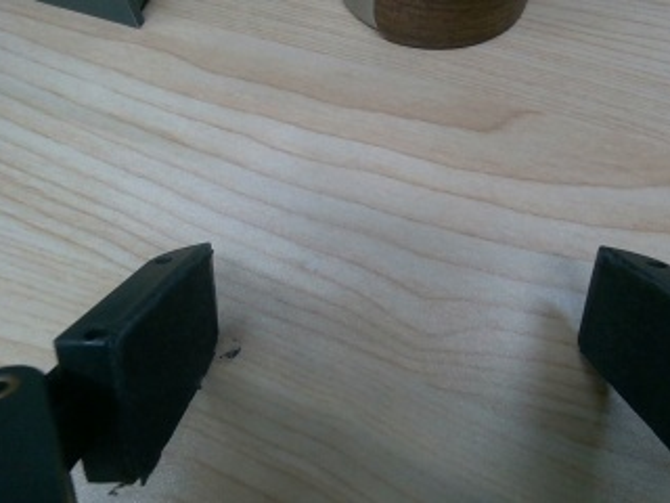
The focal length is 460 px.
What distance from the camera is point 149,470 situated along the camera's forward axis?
68mm

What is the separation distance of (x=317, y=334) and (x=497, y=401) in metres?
0.041

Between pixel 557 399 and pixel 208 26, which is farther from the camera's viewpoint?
pixel 208 26

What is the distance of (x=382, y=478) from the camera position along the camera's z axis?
0.088 meters

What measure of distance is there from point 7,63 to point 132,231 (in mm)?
83

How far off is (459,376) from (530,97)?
0.087 m

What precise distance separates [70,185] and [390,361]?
97 mm

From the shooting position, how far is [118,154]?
0.129 meters

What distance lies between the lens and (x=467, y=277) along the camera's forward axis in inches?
4.23

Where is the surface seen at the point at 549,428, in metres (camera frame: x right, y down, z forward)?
(0.044, 0.036, 0.091)

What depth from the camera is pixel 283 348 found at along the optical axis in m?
0.101

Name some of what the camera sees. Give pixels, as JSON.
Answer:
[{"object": "metal cup", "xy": [444, 19]}, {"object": "basket", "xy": [105, 11]}]

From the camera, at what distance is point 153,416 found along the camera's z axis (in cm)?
6.8

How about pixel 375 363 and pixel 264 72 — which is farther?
pixel 264 72

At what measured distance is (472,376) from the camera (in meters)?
0.097

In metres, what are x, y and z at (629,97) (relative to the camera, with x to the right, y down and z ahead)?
(0.088, -0.046, 0.132)

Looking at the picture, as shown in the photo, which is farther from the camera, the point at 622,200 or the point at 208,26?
the point at 208,26

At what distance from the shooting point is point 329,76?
0.140 metres
